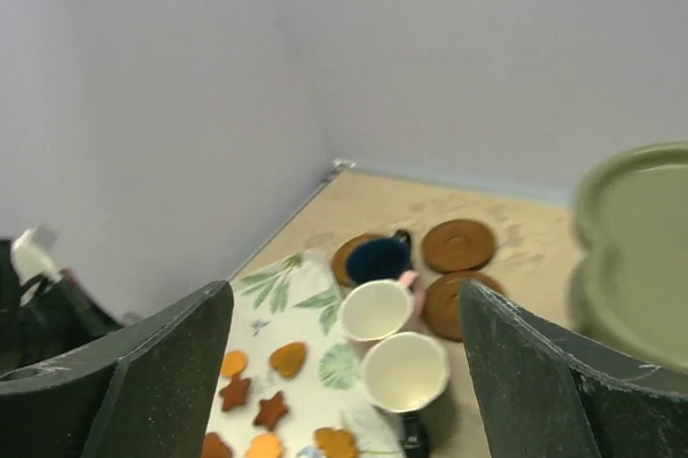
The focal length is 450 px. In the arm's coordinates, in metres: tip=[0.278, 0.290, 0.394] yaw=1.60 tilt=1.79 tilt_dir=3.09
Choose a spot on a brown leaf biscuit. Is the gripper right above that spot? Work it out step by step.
Brown leaf biscuit: at (274, 408)
Going straight down, the gripper lands: below the picture
Error right in the picture ≈ -0.207 m
Error up in the picture ≈ 0.203 m
Picture right, in the arm's axes = (cos(yaw), sin(yaw)) = (cos(1.60), sin(1.60)) = (-0.029, 1.000)
Picture up, in the arm's axes = (-sin(yaw), cos(yaw)) = (-1.000, -0.029)
Move = error right * picture right + error up * picture up = -0.207 * (-0.029, 1.000) + 0.203 * (-1.000, -0.029) = (-0.197, -0.213) m
Goal = tip + move = (0.278, 0.290) + (-0.197, -0.213) = (0.081, 0.077) m
Length of the move = sqrt((-0.197)^2 + (-0.213)^2) = 0.290 m
Lined up (within 0.02 m)? 0.290 >= 0.02, so no
